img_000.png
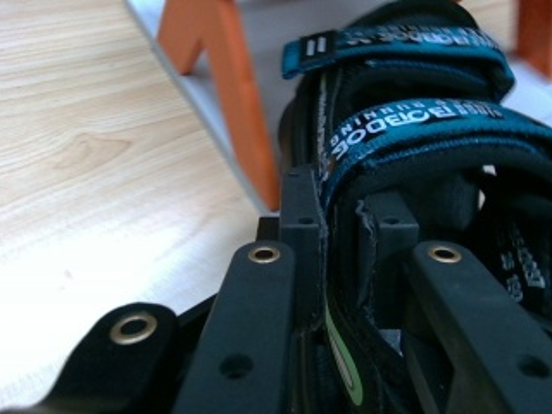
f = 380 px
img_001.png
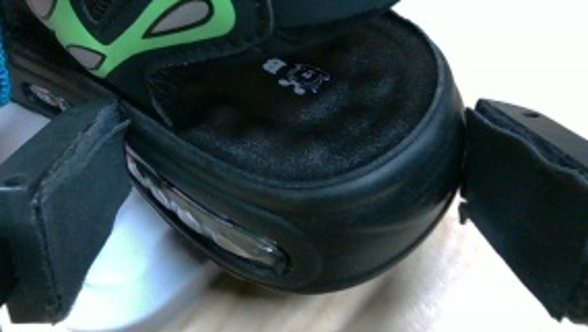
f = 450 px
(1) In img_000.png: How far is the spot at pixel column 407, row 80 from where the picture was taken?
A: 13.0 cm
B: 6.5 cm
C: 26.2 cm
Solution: A: 13.0 cm
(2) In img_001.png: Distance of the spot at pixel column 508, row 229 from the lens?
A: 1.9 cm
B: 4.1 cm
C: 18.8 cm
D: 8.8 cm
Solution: D: 8.8 cm
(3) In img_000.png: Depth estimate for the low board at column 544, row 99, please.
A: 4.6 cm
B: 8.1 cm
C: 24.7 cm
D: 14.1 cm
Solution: C: 24.7 cm
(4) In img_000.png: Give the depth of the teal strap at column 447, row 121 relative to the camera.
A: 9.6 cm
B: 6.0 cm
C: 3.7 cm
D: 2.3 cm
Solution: A: 9.6 cm
